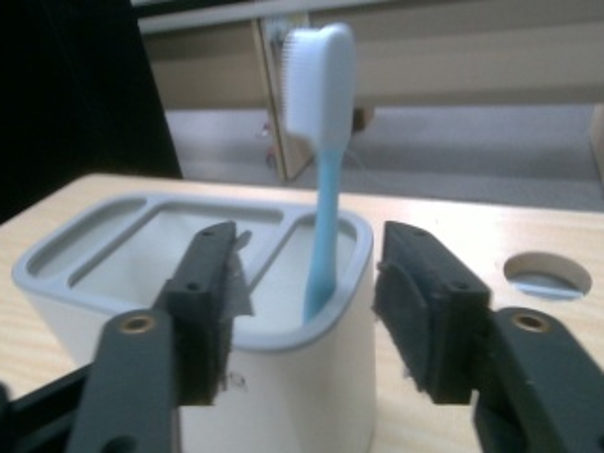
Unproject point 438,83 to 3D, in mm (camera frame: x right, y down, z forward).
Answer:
(432, -454, 1335)

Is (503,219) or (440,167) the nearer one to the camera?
(503,219)

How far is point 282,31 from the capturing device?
1419mm

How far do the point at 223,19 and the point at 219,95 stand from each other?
0.325 m

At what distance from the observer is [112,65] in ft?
4.024

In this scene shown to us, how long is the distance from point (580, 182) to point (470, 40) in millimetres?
658

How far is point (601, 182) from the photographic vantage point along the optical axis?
1457 millimetres

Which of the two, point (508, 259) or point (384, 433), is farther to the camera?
point (508, 259)

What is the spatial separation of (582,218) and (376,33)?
45.15 inches

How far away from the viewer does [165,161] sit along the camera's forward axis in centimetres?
139.9

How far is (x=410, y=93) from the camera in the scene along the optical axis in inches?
54.41

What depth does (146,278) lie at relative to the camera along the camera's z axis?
0.200 m

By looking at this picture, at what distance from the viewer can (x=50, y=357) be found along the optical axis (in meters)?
0.272

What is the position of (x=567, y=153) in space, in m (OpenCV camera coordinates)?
(1.019, -0.281, 1.650)

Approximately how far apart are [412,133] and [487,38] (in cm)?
79.0

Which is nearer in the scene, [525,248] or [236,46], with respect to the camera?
[525,248]

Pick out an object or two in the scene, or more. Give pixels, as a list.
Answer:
- white holder (157,274)
- blue toothbrush (323,142)

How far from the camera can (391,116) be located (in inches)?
86.98
